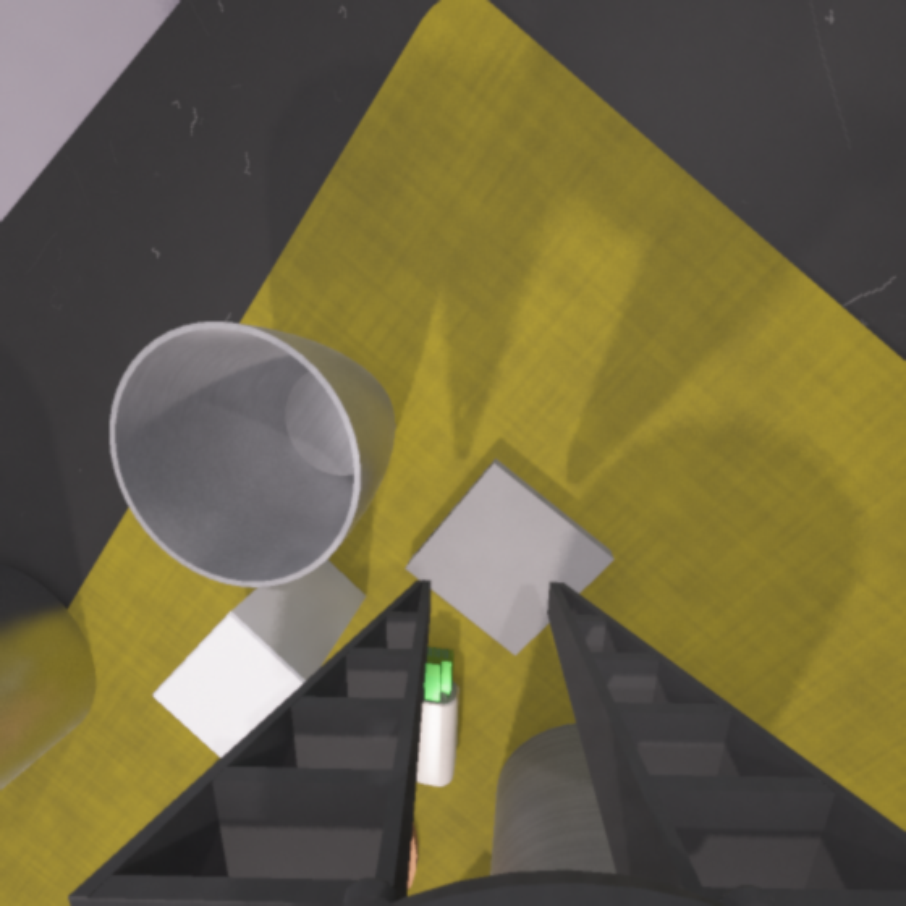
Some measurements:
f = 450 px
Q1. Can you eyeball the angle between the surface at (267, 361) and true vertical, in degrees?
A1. 12 deg

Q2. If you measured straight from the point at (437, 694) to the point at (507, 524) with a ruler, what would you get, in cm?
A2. 6.6 centimetres

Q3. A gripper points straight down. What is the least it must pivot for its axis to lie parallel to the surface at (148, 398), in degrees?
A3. 3 deg

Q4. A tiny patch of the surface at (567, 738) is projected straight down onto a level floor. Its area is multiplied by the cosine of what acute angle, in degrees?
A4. 90 deg

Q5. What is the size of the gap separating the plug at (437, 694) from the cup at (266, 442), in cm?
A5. 6.3 centimetres

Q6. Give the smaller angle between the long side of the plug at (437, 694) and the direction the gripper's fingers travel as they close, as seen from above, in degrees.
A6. 89 deg

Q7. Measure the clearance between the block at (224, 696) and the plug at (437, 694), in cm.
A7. 2.7 centimetres

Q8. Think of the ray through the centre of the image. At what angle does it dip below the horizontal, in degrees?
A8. 74 deg

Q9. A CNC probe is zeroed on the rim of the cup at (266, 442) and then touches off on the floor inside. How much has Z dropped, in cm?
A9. 5.5 centimetres

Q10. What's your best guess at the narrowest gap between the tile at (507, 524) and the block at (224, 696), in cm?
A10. 2.3 centimetres

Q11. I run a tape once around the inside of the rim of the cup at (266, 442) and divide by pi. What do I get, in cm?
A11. 5.4 centimetres

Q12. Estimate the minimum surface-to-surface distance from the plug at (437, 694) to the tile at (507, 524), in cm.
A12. 1.5 centimetres

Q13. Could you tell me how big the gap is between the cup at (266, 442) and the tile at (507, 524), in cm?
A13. 2.7 centimetres

